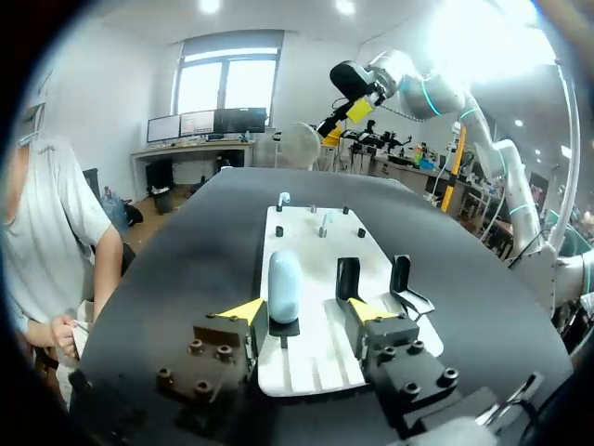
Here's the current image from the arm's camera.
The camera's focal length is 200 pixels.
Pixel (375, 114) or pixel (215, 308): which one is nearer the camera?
Pixel (215, 308), by the look of it.
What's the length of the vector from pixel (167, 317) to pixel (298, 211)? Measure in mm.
I get 264 mm.
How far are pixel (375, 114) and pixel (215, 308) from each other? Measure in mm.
Roughly 3020 mm.
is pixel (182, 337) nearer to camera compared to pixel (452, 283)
yes
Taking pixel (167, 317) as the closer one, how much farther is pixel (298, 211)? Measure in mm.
Something like 211 mm.
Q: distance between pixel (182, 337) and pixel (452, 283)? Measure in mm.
roughly 316 mm
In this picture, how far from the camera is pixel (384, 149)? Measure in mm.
Pixel (384, 149) sits about 1710 mm away.
